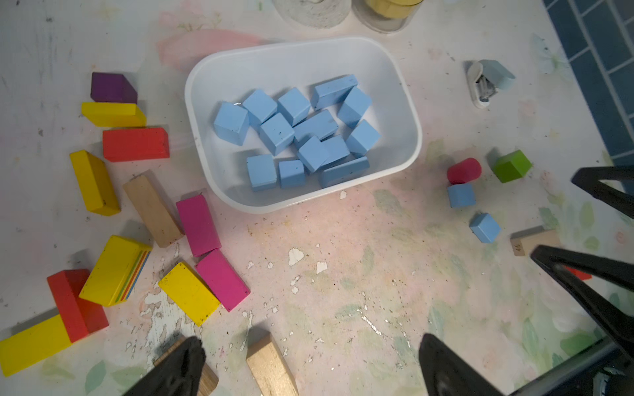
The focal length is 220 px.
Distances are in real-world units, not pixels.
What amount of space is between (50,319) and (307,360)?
26.4cm

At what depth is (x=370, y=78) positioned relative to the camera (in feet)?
0.99

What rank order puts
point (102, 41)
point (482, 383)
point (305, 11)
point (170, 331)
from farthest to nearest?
point (305, 11) > point (102, 41) > point (170, 331) > point (482, 383)

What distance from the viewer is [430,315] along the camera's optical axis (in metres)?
0.30

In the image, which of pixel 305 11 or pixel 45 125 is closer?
pixel 45 125

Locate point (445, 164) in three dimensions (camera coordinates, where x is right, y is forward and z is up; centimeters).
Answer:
(21.4, 34.8, 7.0)

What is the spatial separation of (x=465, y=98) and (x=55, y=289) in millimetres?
585

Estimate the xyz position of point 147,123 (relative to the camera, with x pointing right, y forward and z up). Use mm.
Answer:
(-196, 268, 101)

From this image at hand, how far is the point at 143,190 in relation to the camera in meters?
0.24

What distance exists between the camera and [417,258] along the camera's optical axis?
1.014ft

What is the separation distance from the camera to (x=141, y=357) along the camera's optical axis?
0.740 ft

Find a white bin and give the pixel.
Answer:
(310, 193)

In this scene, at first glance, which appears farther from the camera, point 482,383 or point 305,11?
point 305,11

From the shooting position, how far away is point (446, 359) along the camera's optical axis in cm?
7.7

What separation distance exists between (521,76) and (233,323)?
0.63 metres

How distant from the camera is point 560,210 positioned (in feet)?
1.26

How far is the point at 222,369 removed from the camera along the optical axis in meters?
0.24

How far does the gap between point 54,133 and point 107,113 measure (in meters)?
0.07
